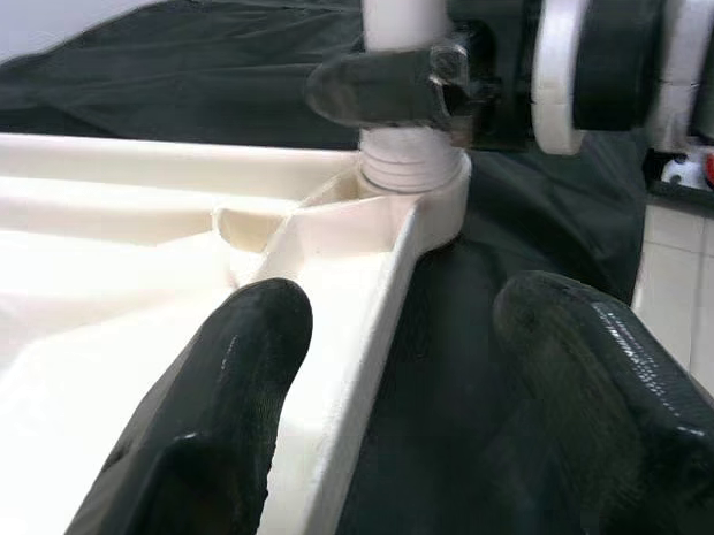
Which is closest to the camera between the spot at (288, 311) and the spot at (597, 82)?
Answer: spot at (288, 311)
Compare the depth of the spot at (607, 268) and the spot at (425, 403); which is closer to the camera?
Answer: spot at (425, 403)
How far away does the spot at (311, 232) sit from the point where this was shot in mm? Just the number.
Answer: 207
Let me know whether the spot at (699, 143) is farther from the camera than 80 mm. Write 1 for yes and 0 for no.
Answer: 1
What distance is the spot at (151, 284) from the camera at in mm? Just the number.
Answer: 207
